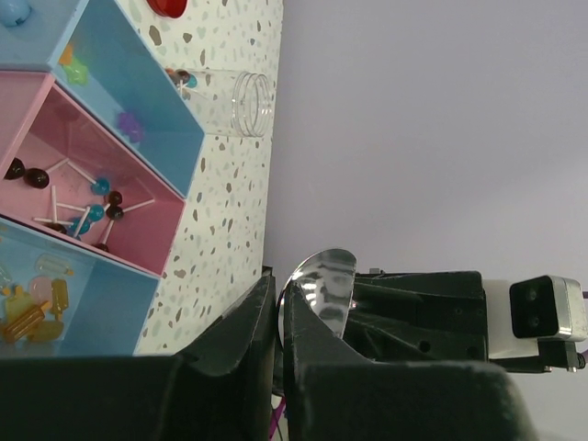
The separation between the fingertips and the four-compartment tray @ (125, 80) measures 24 centimetres.
